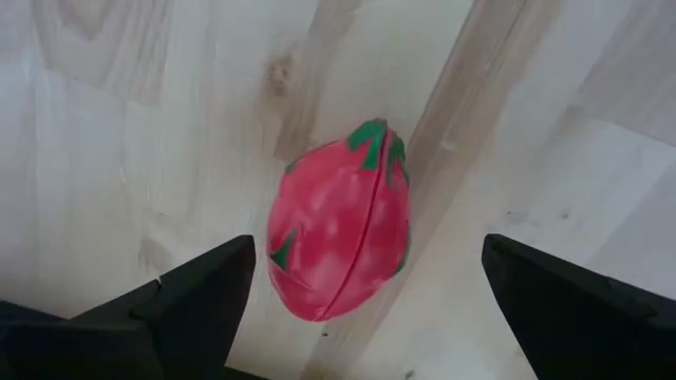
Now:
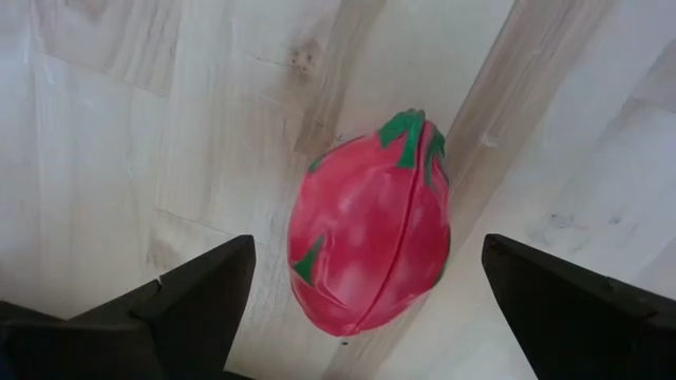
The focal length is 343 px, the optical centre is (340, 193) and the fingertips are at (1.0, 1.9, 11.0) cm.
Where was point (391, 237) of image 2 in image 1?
[356, 230]
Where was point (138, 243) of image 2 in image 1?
[130, 243]
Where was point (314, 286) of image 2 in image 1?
[290, 275]
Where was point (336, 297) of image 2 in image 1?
[309, 284]
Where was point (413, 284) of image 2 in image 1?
[376, 271]
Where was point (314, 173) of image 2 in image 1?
[290, 175]
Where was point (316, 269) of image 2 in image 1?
[291, 259]
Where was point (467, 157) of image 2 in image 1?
[429, 160]
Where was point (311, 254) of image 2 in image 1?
[285, 246]
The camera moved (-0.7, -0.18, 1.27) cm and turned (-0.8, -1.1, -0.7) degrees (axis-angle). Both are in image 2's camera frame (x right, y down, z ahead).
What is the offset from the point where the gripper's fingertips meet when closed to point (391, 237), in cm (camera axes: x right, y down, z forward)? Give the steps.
Same point in image 1: (356, 230)
Lens distortion: small
Without the rotation = (356, 230) rotated by (0.8, 1.1, 0.7) degrees = (362, 225)
Parallax in x = 362 - 391 = -29 px
Pixels from centre = 362 - 340 = 22 px
Depth = (focal length · move right - pixels from centre · move ahead) / parallax = (343 · (-0.7) - 22 · 1.27) / (-29) = (-240.1 - 27.94) / (-29) = -268.04 / (-29) = 9.2 cm
Right of the camera = (x - centre x) · depth / focal length = (391 - 340) · 9.2 / 343 = 1.4 cm
Down from the camera = (y - centre y) · depth / focal length = (237 - 193) · 9.2 / 343 = 1.2 cm
Offset = (right, down, depth) - fingertips = (1.4, 1.2, 9.2) - (1.0, 1.9, 11.0) = (0.4, -0.7, -1.8) cm
Between the fingers? maybe
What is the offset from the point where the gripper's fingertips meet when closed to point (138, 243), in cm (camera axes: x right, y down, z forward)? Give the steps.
Same point in image 1: (130, 243)
Lens distortion: small
Without the rotation = (130, 243) rotated by (0.8, 1.1, 0.7) degrees = (139, 235)
Parallax in y = 235 - 243 = -8 px, too small to triangulate
Depth by eye ≈ 14.7 cm
Right of the camera = (x - centre x) · depth / focal length = (138 - 340) · 14.7 / 343 = -8.7 cm
Down from the camera = (y - centre y) · depth / focal length = (243 - 193) · 14.7 / 343 = 2.1 cm
Offset = (right, down, depth) - fingertips = (-8.7, 2.1, 14.7) - (1.0, 1.9, 11.0) = (-9.7, 0.2, 3.7) cm
Between the fingers? no
